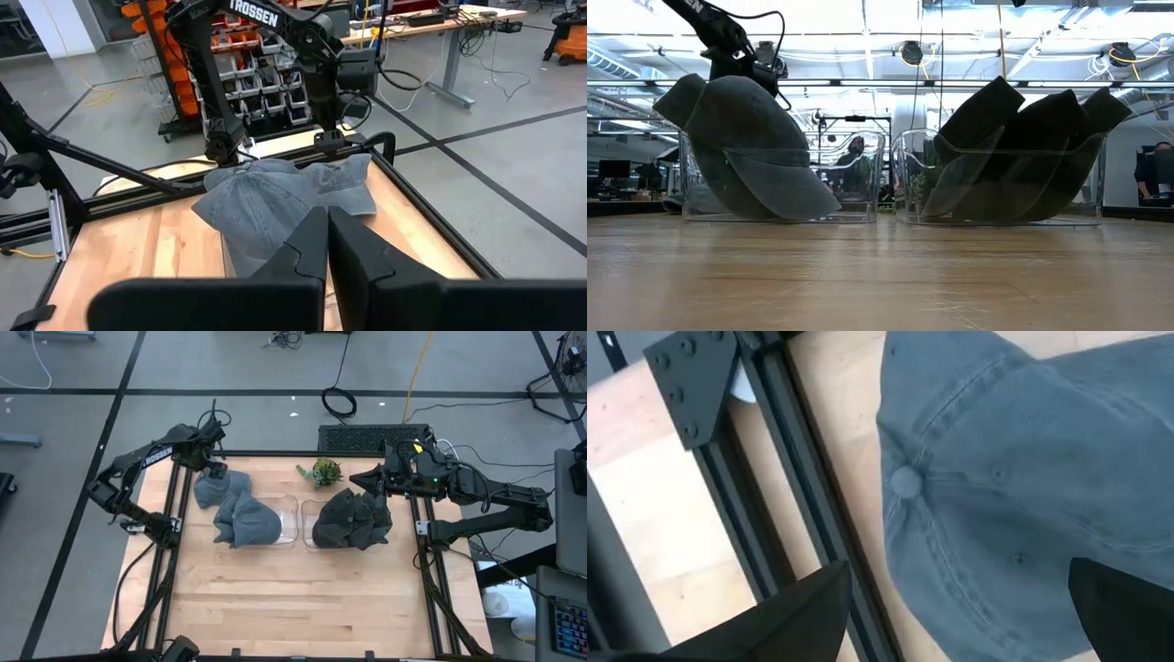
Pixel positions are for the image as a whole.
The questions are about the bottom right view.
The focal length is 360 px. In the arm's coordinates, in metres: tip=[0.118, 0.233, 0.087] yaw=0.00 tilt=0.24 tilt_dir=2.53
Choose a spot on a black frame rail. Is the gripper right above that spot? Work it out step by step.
Black frame rail: pixel (805, 504)
Going straight down, the gripper lands at: (968, 528)
Offset right in the picture ≈ -0.091 m
Offset up in the picture ≈ 0.003 m
Picture right, in the arm's axes = (cos(yaw), sin(yaw)) = (cos(0.00), sin(0.00)) = (1.000, 0.000)
Picture up, in the arm's axes = (-sin(yaw), cos(yaw)) = (0.000, 1.000)
Move = offset right × picture right + offset up × picture up = -0.091 × (1.000, 0.000) + 0.003 × (0.000, 1.000) = (-0.091, 0.003) m
Goal = tip + move = (0.118, 0.233) + (-0.091, 0.003) = (0.027, 0.236) m
Length of the move = √((-0.091)² + 0.003²) = 0.091 m
Lined up (within 0.02 m)? 0.091 ≥ 0.02, so no
